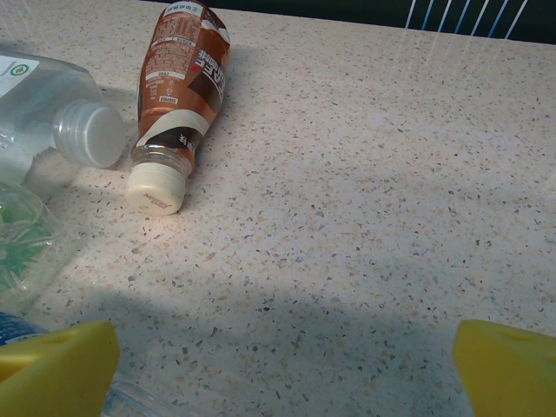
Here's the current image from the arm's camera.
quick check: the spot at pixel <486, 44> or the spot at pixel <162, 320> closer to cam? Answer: The spot at pixel <162, 320>.
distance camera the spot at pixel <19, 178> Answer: About 0.182 metres.
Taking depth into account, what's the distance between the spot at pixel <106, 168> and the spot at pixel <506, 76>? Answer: About 0.354 metres.
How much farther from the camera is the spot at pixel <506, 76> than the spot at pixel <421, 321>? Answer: About 0.144 metres.
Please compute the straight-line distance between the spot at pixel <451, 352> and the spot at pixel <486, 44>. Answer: About 0.335 metres.
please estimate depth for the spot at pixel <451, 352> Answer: About 0.161 metres.
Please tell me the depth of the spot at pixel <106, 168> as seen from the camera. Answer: About 0.232 metres.
